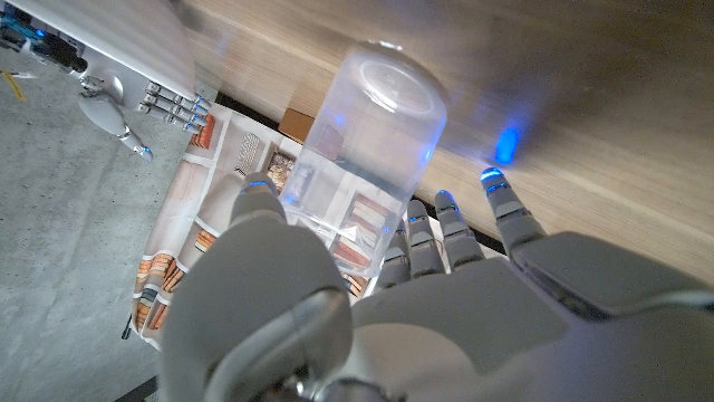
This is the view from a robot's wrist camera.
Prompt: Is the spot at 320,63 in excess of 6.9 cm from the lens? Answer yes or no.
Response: yes

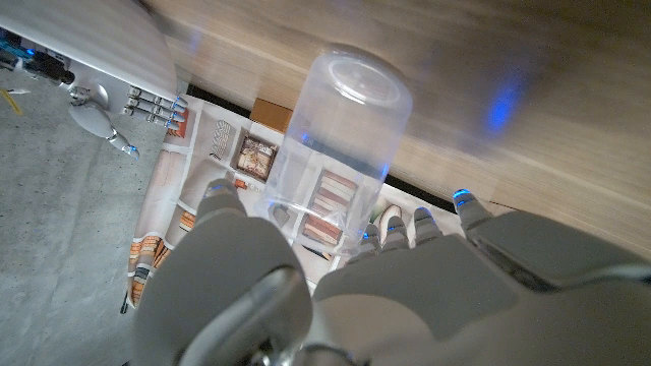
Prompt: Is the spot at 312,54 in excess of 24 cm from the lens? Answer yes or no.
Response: no

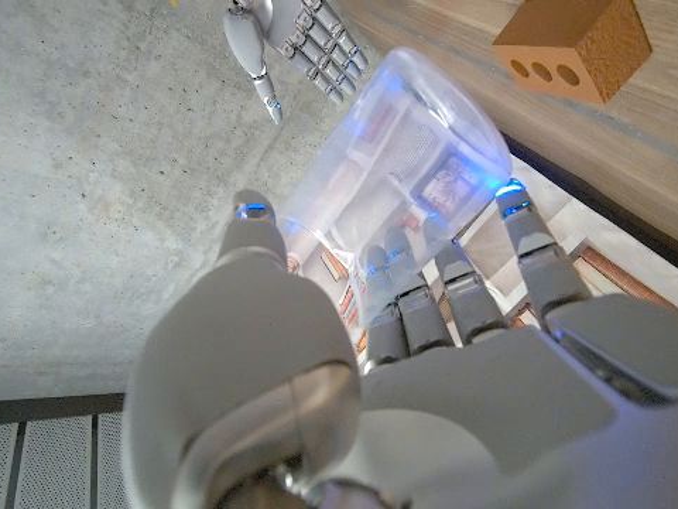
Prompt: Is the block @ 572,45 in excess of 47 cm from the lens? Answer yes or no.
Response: no

